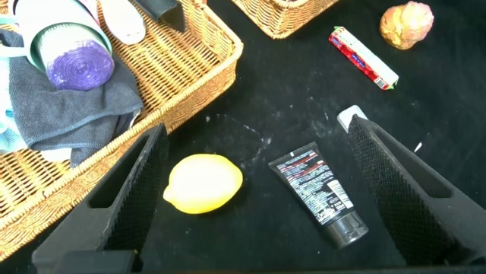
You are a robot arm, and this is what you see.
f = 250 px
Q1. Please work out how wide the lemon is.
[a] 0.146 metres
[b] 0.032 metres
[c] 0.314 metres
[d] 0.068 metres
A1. [d]

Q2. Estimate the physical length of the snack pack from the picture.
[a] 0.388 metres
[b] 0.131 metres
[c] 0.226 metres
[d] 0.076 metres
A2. [b]

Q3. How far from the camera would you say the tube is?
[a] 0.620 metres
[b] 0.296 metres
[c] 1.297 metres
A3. [b]

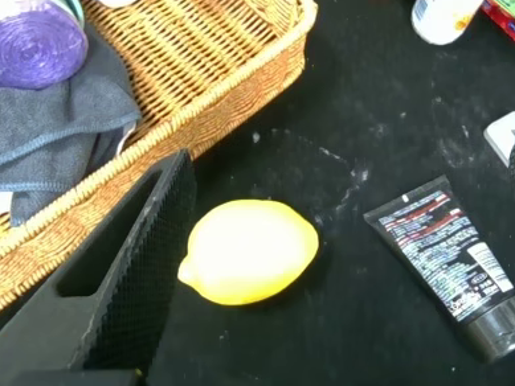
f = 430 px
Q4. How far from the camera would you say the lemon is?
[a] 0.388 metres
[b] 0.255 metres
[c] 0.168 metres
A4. [b]

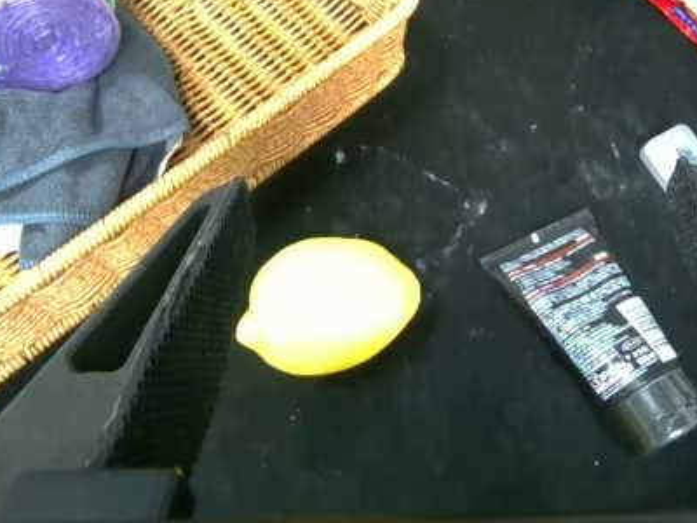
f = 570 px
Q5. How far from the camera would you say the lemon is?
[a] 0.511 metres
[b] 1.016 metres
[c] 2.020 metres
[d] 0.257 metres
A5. [d]

